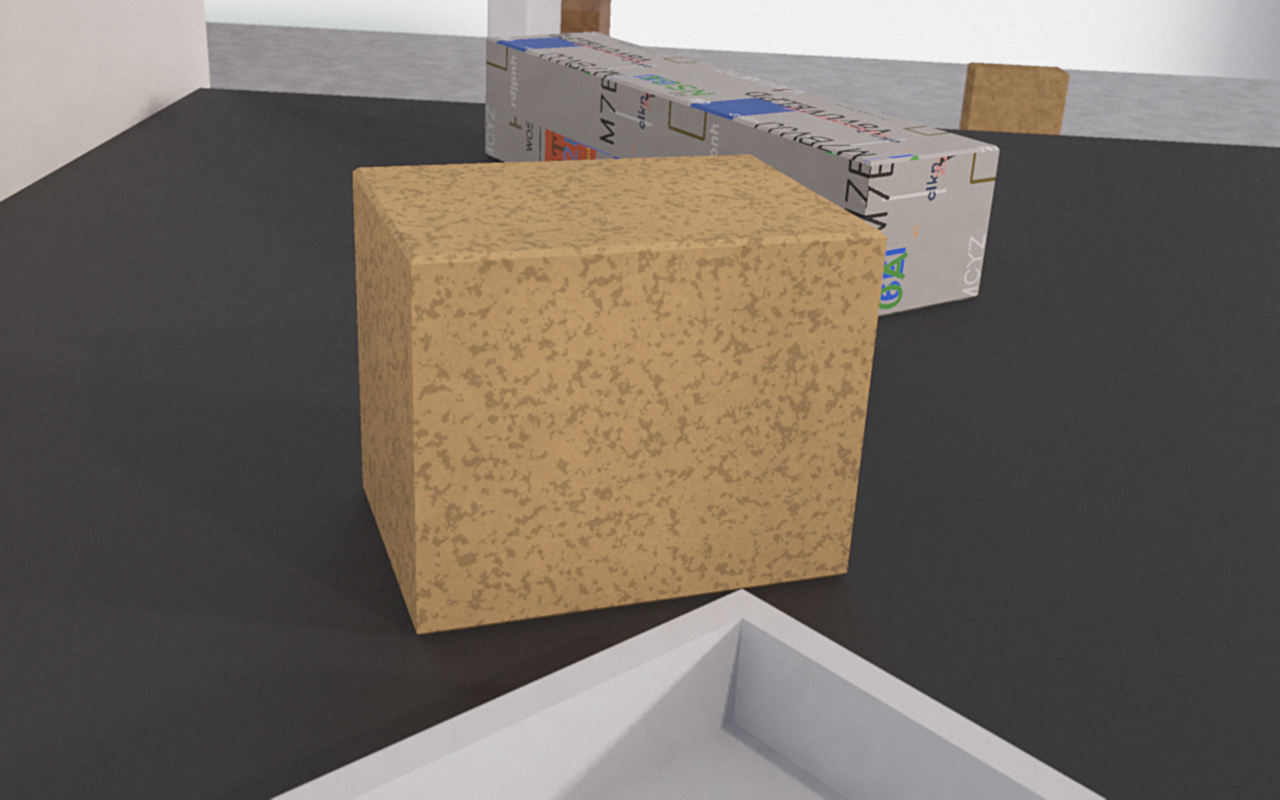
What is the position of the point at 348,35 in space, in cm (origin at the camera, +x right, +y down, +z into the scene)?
(-96.9, -121.1, 465.5)

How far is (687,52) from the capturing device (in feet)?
15.31

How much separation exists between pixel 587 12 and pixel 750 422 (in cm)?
260.8

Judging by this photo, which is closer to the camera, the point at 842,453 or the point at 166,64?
the point at 842,453

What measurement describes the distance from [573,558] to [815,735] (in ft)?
0.16

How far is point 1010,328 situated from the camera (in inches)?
12.91

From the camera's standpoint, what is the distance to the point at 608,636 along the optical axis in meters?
0.20

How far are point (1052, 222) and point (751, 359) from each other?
250 millimetres

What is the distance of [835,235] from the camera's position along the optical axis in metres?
0.19

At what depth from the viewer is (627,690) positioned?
0.525 ft

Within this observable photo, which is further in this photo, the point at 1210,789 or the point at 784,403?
the point at 784,403

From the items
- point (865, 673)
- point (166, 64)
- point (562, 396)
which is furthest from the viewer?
point (166, 64)

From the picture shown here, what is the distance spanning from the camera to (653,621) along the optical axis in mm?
203

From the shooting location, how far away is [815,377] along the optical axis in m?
0.20

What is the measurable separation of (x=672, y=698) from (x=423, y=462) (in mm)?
47

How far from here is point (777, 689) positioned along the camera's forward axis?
0.554 ft

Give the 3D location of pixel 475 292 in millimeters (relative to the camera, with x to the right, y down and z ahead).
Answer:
(-21, -14, 179)
